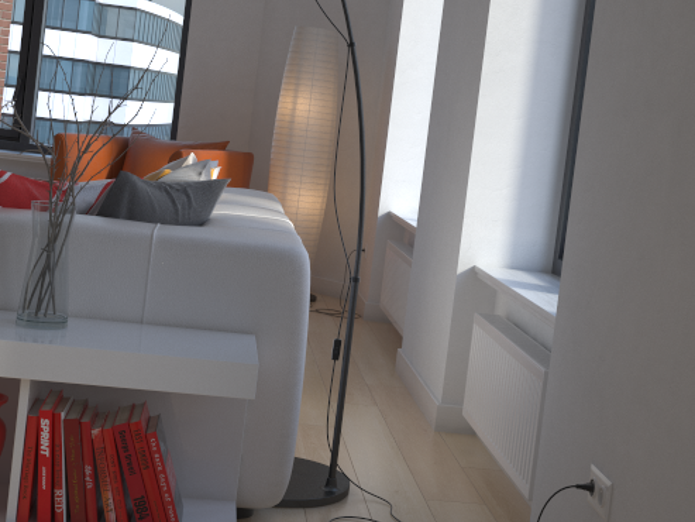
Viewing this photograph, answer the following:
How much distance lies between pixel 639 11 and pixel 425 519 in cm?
152

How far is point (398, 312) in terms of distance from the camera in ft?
19.5

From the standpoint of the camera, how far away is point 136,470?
9.36ft

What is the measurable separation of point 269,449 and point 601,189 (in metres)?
1.05

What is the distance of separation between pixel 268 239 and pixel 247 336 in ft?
0.92

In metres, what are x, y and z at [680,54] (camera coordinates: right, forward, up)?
(0.66, 2.43, 0.41)

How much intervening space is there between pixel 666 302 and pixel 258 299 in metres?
1.12

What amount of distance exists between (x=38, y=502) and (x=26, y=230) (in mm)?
663

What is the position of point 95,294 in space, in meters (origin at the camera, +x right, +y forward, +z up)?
(-0.62, 3.09, -0.08)

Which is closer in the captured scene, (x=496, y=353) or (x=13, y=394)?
(x=13, y=394)

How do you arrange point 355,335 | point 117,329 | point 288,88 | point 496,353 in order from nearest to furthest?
point 117,329 < point 496,353 < point 355,335 < point 288,88

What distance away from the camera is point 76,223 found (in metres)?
3.11

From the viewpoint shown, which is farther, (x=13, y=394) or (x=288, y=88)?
(x=288, y=88)

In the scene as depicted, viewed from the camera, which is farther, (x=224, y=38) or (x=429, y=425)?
(x=224, y=38)

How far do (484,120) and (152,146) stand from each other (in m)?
3.25

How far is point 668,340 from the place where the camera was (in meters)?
2.35

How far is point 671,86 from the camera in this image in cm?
246

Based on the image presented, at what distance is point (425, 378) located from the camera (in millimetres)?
4829

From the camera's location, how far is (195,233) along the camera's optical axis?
3185 millimetres

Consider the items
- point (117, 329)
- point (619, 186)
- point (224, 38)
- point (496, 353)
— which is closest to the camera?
point (619, 186)

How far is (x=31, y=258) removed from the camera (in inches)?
114

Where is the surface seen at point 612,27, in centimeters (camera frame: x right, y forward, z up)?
(62, 288, 55)

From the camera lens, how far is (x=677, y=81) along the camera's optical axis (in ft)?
7.98
